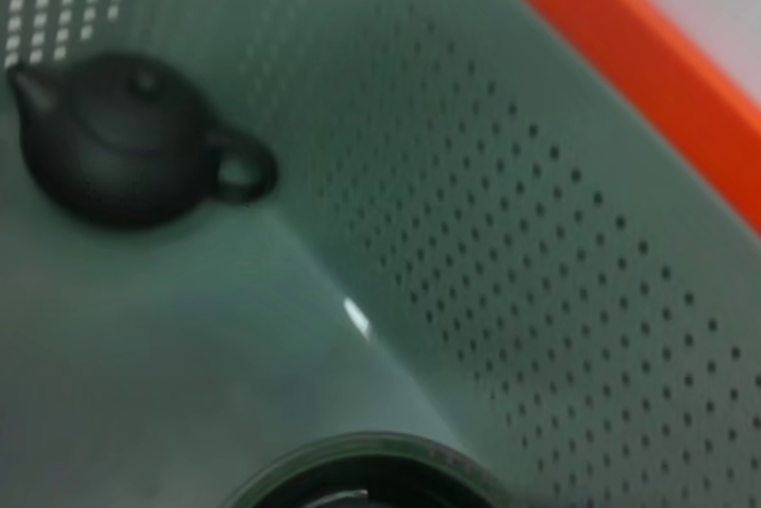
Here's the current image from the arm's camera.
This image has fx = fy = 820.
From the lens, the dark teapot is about 32.5 cm away.
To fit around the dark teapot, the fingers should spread 8.5 cm.
